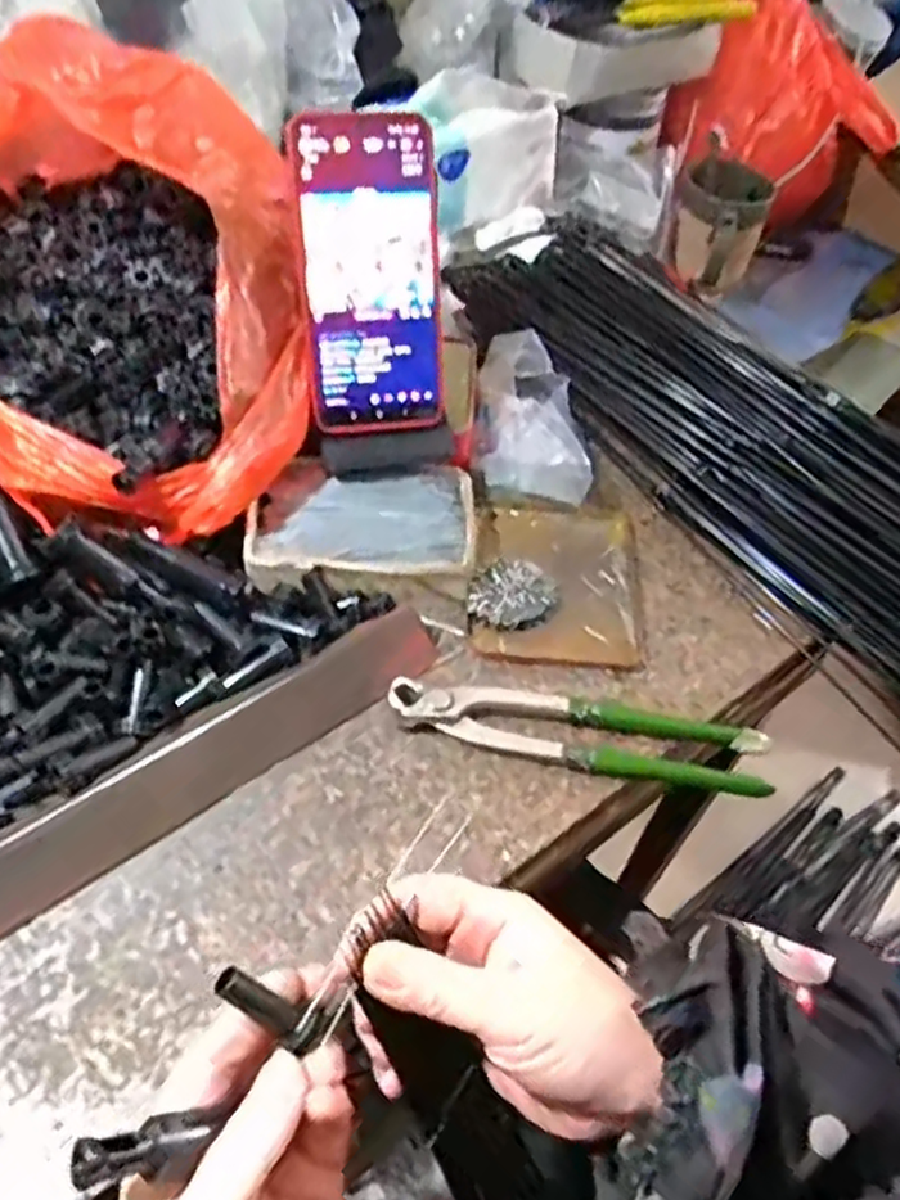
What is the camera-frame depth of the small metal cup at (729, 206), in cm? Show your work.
Edges: (735, 159), (690, 290)
True span across the view ≈ 12.8 cm
Apparent span = sqrt((735 - 690)^2 + (290 - 159)^2) = 139 px
Focal length ≈ 860 px
Distance from the camera = focal length * true span / apparent span = 860 * 12.8 / 139 = 79.2 cm
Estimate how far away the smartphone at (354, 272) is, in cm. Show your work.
Edges: (356, 111), (389, 431)
True span across the view ≈ 17.8 cm
Apparent span = sqrt((389 - 356)^2 + (431 - 111)^2) = 322 px
Distance from the camera = focal length * true span / apparent span = 860 * 17.8 / 322 = 47.5 cm
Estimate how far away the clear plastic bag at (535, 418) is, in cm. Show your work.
Edges: (532, 329), (532, 498)
True span across the view ≈ 11.2 cm
Apparent span = 498 - 329 = 169 px
Distance from the camera = focal length * true span / apparent span = 860 * 11.2 / 169 = 57.0 cm
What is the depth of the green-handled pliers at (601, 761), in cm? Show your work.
Edges: (388, 690), (761, 752)
True span across the view ≈ 19.6 cm
Apparent span = sqrt((761 - 388)^2 + (752 - 690)^2) = 378 px
Distance from the camera = focal length * true span / apparent span = 860 * 19.6 / 378 = 44.6 cm
